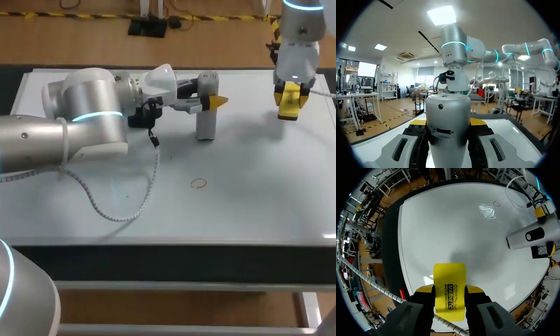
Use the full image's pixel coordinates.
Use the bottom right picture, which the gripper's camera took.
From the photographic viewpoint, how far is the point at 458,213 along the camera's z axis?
20.0 cm

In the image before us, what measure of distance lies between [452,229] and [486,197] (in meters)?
0.202

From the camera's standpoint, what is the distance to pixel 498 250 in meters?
0.179

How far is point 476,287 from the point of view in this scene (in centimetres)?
9.0

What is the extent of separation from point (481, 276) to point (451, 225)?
0.161 metres

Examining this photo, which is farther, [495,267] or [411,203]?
[411,203]

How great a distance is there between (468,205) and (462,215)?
51 mm

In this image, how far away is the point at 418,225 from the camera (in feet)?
0.678

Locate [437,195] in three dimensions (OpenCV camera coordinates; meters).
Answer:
(-0.047, -0.222, 0.216)

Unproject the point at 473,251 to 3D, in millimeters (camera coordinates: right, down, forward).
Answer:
(62, -7, 185)

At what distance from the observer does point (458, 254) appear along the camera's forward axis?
18.8 centimetres

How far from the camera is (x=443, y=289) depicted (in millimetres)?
95

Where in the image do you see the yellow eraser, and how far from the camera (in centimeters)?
(448,290), 9.5 centimeters

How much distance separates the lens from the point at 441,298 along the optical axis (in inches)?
3.66

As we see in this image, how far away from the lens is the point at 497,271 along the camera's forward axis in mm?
173

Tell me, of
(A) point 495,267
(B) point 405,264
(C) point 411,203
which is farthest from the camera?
(C) point 411,203

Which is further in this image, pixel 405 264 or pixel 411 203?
pixel 411 203

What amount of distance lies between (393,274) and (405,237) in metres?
0.144
